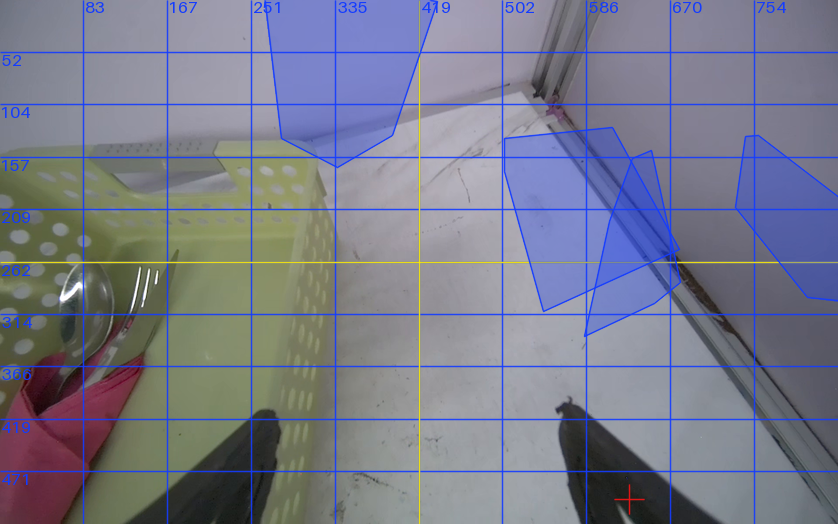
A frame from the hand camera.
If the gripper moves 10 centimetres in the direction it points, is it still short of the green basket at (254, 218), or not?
yep
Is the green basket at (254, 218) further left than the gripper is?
yep
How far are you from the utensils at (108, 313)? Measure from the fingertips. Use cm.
24.7 centimetres
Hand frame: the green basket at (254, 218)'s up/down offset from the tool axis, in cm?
up 0.9 centimetres
